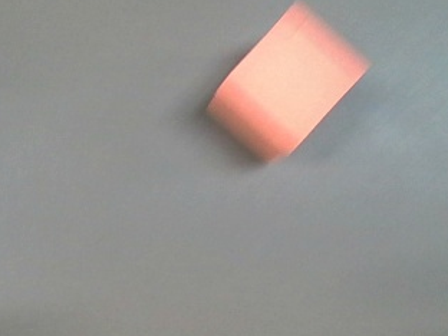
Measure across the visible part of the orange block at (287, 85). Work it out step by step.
True size ≈ 5.9 cm
Edges: (250, 52), (323, 118)
Apparent size = √((323 − 250)² + (118 − 52)²) = 98 px
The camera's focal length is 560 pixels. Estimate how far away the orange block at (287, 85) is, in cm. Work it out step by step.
Depth = focal length × true size / apparent size = 560 × 5.9 / 98 = 33.7 cm
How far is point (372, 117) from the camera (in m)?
0.392
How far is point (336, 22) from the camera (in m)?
0.391
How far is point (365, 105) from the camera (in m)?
0.392
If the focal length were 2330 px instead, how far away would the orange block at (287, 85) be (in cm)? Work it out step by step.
Depth = focal length × true size / apparent size = 2330 × 5.9 / 98 = 140.3 cm
